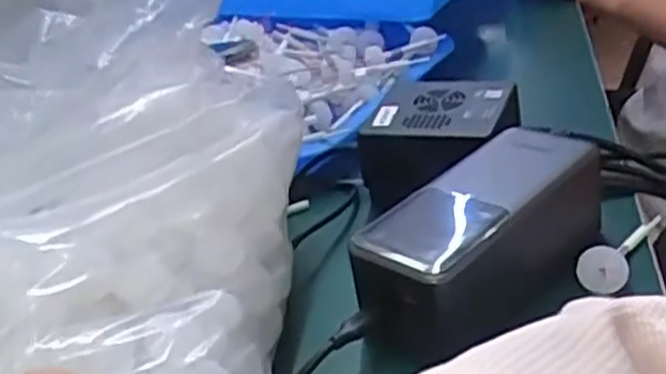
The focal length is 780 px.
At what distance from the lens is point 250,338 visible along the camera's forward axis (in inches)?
12.17

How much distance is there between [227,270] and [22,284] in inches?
3.10

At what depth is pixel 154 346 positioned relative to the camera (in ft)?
0.890

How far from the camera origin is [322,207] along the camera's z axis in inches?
18.25

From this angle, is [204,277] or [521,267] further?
[521,267]

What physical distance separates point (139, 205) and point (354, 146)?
0.189 m

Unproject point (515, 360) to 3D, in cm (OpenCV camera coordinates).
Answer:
(5.0, 4.7, 21.2)

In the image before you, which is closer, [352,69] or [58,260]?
[58,260]

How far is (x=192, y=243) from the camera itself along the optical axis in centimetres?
31.4

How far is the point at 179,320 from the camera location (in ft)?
0.927

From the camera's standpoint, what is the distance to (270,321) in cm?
33.2

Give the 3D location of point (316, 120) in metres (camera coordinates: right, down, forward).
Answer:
(-0.011, -0.045, 0.525)

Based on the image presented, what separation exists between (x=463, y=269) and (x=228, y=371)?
0.100 metres

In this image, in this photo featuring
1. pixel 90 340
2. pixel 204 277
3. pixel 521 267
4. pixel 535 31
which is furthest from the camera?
pixel 535 31

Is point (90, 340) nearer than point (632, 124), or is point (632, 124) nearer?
point (90, 340)

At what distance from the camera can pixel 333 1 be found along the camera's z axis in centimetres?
61.2

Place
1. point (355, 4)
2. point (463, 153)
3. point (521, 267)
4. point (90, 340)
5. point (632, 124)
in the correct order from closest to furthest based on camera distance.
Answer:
point (90, 340) → point (521, 267) → point (463, 153) → point (355, 4) → point (632, 124)

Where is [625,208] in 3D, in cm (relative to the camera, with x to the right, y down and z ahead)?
(15.6, 1.2, 41.6)

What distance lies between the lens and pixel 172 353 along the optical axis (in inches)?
10.71

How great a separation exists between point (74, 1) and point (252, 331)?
36.9 centimetres

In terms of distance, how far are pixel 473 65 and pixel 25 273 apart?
1.504 feet

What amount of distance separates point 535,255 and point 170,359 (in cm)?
17.4

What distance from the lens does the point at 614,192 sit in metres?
0.416
